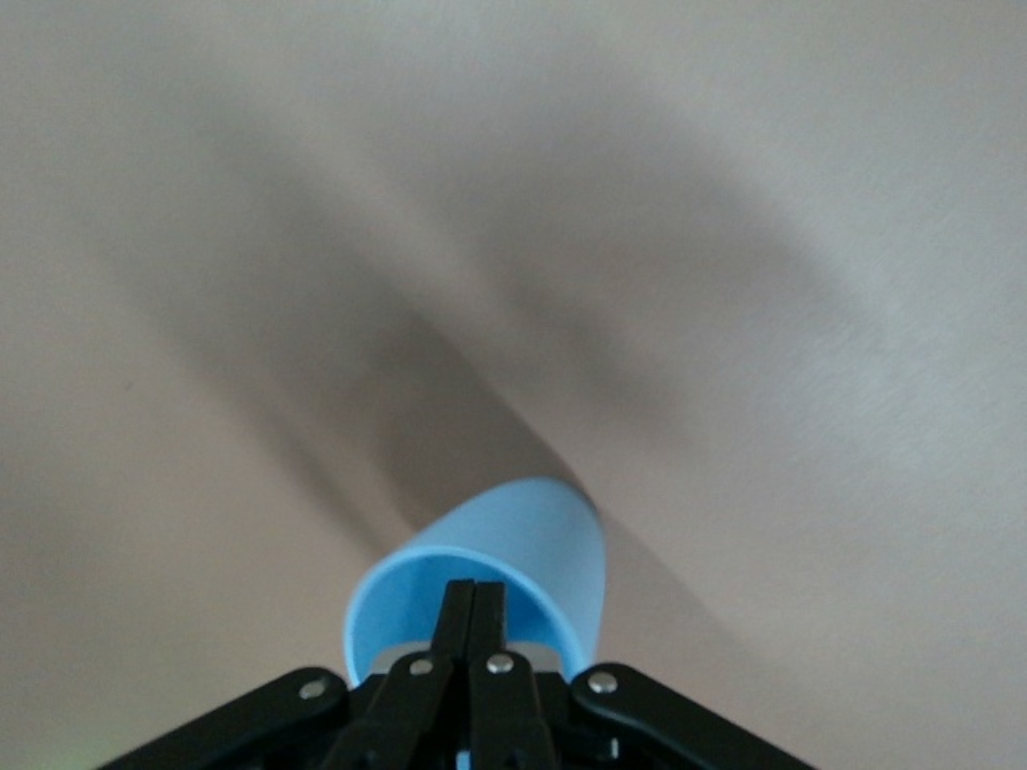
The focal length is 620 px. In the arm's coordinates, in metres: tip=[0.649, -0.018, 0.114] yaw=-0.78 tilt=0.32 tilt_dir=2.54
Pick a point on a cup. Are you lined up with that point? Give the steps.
Cup: pixel (530, 533)
Where the gripper would land: (540, 525)
Error right in the picture ≈ 0.002 m
Error up in the picture ≈ 0.005 m
Picture right, in the arm's axes = (cos(yaw), sin(yaw)) = (cos(-0.78), sin(-0.78)) = (0.711, -0.703)
Picture up, in the arm's axes = (-sin(yaw), cos(yaw)) = (0.703, 0.711)
Move = error right × picture right + error up × picture up = 0.002 × (0.711, -0.703) + 0.005 × (0.703, 0.711) = (0.005, 0.002) m
Goal = tip + move = (0.649, -0.018) + (0.005, 0.002) = (0.654, -0.016) m
Length of the move = √(0.005² + 0.002²) = 0.005 m
Lined up (within 0.02 m)? 0.005 < 0.02, so yes
